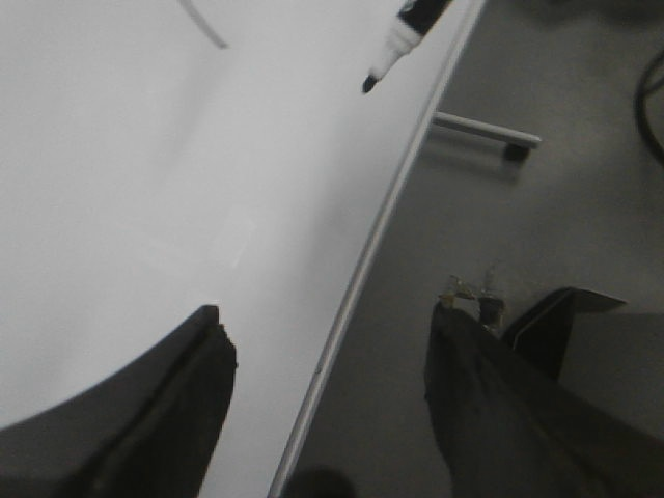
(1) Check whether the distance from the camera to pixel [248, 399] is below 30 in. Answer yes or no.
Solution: yes
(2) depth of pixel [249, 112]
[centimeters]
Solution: 37.4 cm
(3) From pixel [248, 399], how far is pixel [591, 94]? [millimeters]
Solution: 1174 mm
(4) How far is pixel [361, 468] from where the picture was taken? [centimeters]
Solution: 102.4 cm
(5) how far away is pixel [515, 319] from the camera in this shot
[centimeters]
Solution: 108.5 cm
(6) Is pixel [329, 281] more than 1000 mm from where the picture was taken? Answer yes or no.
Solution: no
